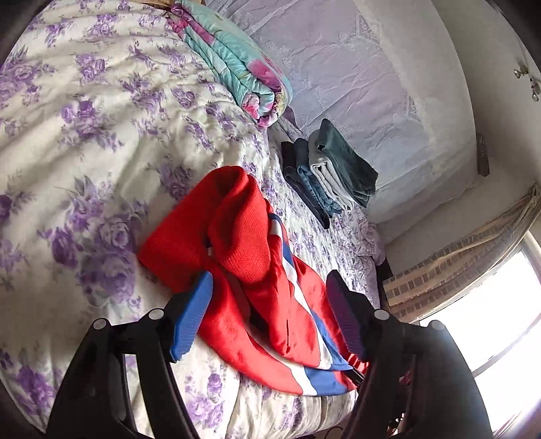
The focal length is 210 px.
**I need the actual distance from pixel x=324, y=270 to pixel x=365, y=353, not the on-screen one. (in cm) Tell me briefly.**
Estimated: 40.0 cm.

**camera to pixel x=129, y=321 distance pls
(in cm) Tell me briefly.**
Close to 8.0 cm.

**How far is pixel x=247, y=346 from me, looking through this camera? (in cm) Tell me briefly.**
Around 13.1 cm.

